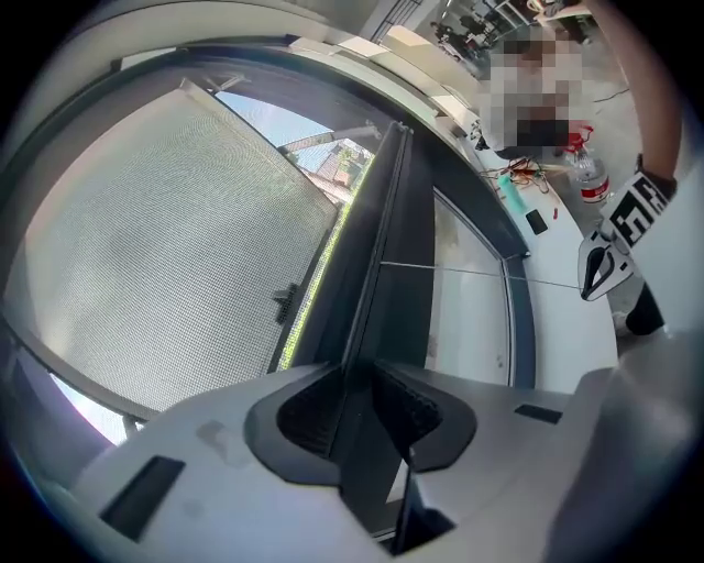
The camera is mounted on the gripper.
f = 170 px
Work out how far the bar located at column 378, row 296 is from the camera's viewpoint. About 5 inches
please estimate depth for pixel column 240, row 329 About 14 inches
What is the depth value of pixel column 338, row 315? About 4 inches
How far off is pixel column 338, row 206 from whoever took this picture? About 24 inches
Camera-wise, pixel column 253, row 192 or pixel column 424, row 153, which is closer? Pixel column 424, row 153
